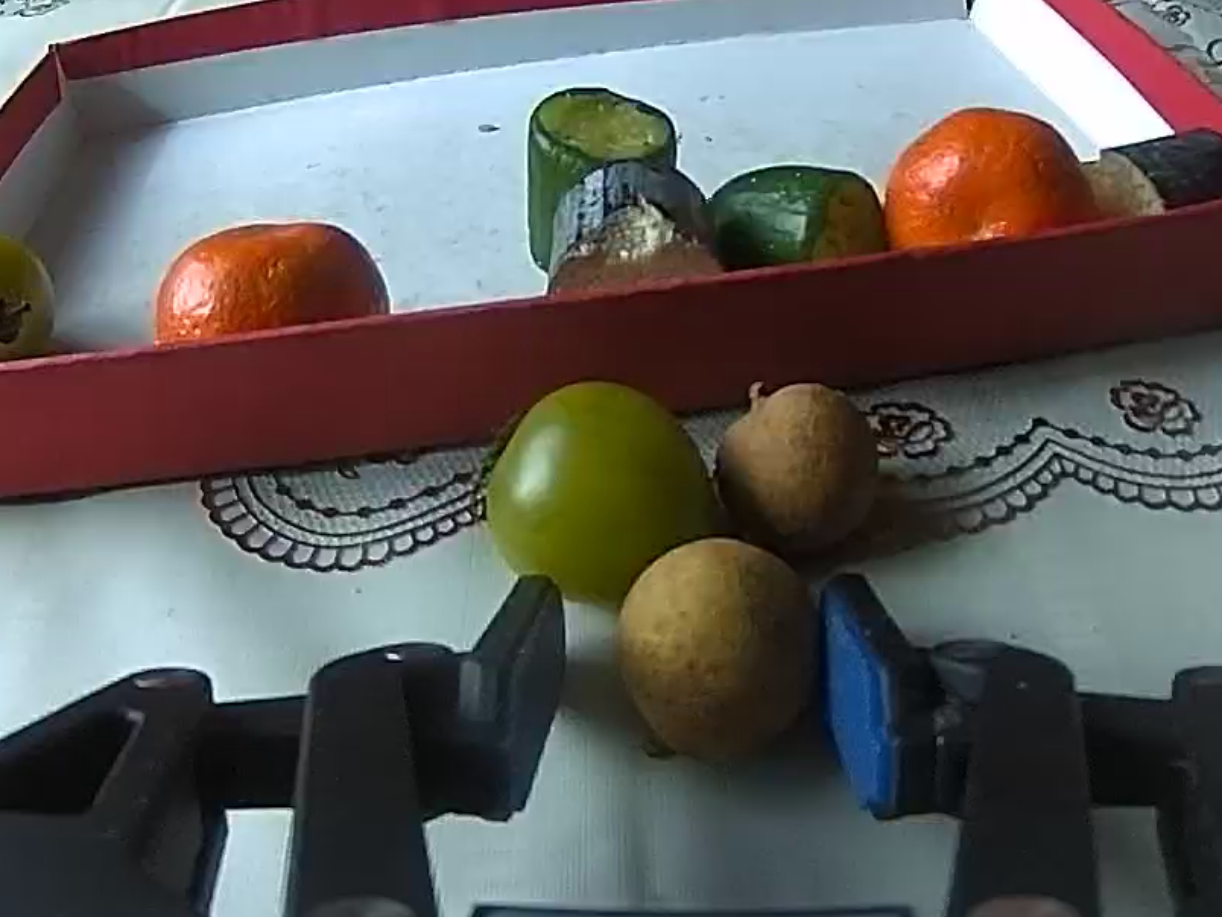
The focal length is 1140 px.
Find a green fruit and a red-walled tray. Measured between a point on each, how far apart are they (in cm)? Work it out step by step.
Green fruit: pixel (593, 487), depth ≈ 16.2 cm
Red-walled tray: pixel (104, 157), depth ≈ 31.5 cm
Gap across the image ≈ 18.4 cm
Depth gap = 31.5 - 16.2 = 15.3 cm
Distance = √(gap across the image² + depth gap²) = √(18.4² + 15.3²) = 23.9 cm
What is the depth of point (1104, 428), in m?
0.206
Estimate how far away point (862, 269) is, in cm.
19.7
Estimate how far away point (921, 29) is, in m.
0.366
